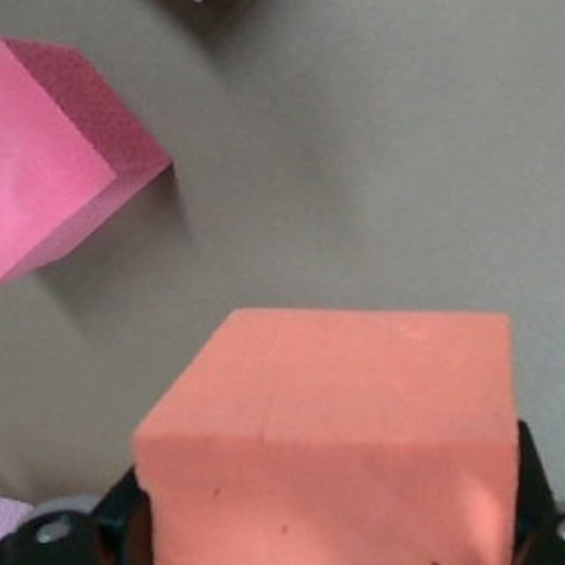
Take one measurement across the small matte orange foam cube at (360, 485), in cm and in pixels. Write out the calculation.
Real span ≈ 5.9 cm
Endpoints: (143, 485), (515, 485)
Span in the image = 515 − 143 = 372 px
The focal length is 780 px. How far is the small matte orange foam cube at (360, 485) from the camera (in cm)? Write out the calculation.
Depth = focal length × real span ÷ span in the image = 780 × 5.9 ÷ 372 = 12.4 cm
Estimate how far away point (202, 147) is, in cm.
31.0
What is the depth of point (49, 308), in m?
0.32
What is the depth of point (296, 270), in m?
0.32
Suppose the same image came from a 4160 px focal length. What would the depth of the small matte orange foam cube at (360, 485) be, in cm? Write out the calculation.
Depth = focal length × real span ÷ span in the image = 4160 × 5.9 ÷ 372 = 66.0 cm
